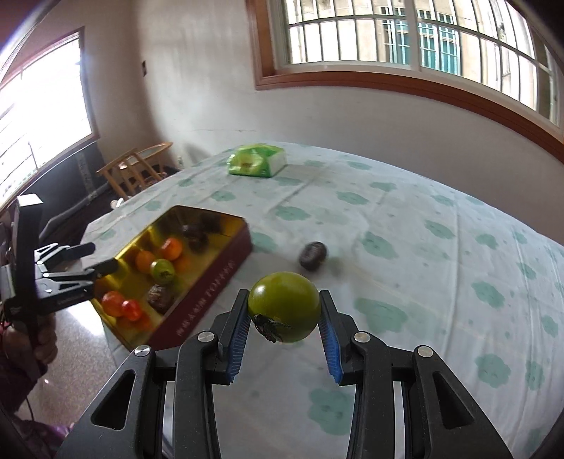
the dark wrinkled fruit @ [314, 254] span across ... 1.3 inches
the dark wrinkled fruit @ [314, 254] distance from lens ... 10.9 inches
the green tomato @ [284, 305] width (real) ... 1.4 inches
